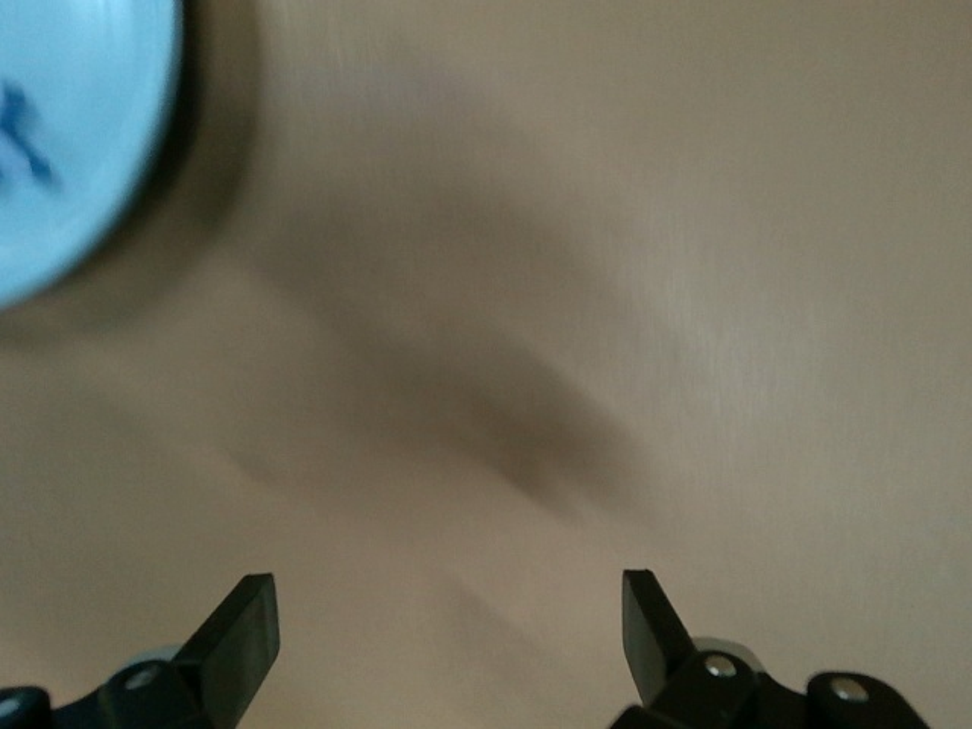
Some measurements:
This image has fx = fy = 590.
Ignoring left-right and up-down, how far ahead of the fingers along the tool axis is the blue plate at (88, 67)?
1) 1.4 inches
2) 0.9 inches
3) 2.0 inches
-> 3
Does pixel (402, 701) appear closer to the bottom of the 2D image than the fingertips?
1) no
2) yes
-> 2
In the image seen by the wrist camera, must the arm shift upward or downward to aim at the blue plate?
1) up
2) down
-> 1
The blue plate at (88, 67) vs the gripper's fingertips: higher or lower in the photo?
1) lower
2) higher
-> 2
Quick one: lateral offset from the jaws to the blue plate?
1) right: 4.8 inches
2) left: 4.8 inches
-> 2
